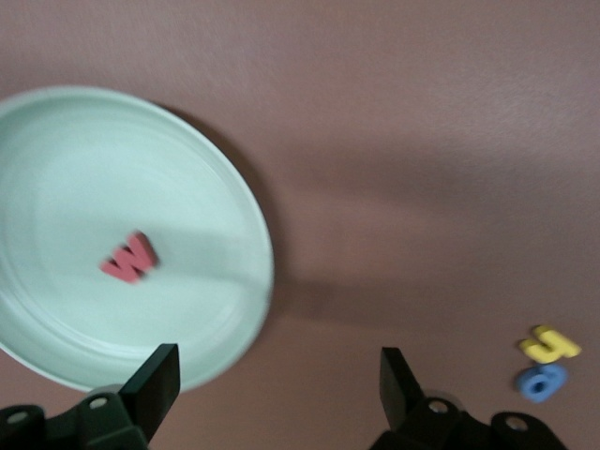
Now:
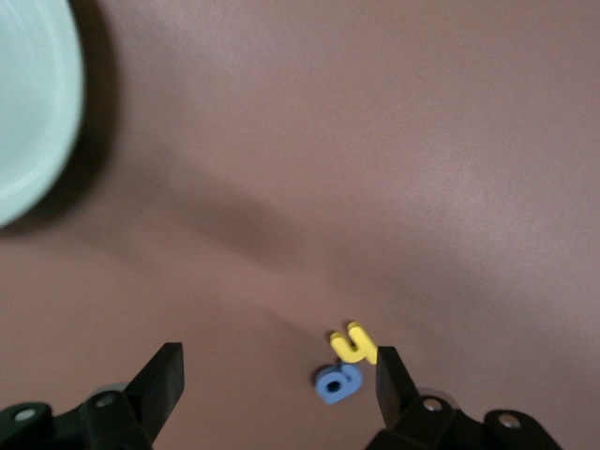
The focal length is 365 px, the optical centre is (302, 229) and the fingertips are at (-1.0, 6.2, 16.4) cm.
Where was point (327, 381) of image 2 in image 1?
[530, 383]
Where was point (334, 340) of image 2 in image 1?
[527, 348]
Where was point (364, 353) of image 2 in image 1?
[562, 351]
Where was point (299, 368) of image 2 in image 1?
[499, 380]
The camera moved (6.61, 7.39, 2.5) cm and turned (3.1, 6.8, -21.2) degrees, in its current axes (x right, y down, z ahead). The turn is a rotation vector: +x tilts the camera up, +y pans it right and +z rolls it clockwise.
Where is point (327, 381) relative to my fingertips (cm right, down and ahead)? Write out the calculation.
In image 1: (530, 383)
Lens distortion: small
Corrected for the turn = (530, 383) rotated by (-3.1, -6.8, 21.2) degrees = (409, 461)
Parallax in x = 409 - 327 = 82 px
Pixels from centre = 409 - 302 = 107 px
Depth = (focal length * move right - pixels from centre * move ahead) / parallax = (365 * 6.61 - 107 * 2.5) / 82 = (2412.65 - 267.5) / 82 = 2145.15 / 82 = 26.2 cm
Right of the camera = (x - centre x) * depth / focal length = (327 - 302) * 26.2 / 365 = 1.8 cm
Down from the camera = (y - centre y) * depth / focal length = (381 - 229) * 26.2 / 365 = 10.9 cm
From the fingertips = (right, down, depth) - fingertips = (1.8, 10.9, 26.2) - (-1.0, 6.2, 16.4) = (2.8, 4.7, 9.8) cm
Between the fingers? no
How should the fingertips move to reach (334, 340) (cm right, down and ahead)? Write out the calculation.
In image 1: (527, 348)
Lens distortion: small
Corrected for the turn = (527, 348) rotated by (-3.1, -6.8, 21.2) degrees = (418, 427)
Parallax in y = 427 - 340 = 87 px
Pixels from centre = 427 - 229 = 198 px
Depth = (focal length * move down - pixels from centre * move ahead) / parallax = (365 * 7.39 - 198 * 2.5) / 87 = (2697.35 - 495) / 87 = 2202.35 / 87 = 25.3 cm
Right of the camera = (x - centre x) * depth / focal length = (334 - 302) * 25.3 / 365 = 2.2 cm
Down from the camera = (y - centre y) * depth / focal length = (340 - 229) * 25.3 / 365 = 7.7 cm
From the fingertips = (right, down, depth) - fingertips = (2.2, 7.7, 25.3) - (-1.0, 6.2, 16.4) = (3.2, 1.5, 8.9) cm
Between the fingers? no
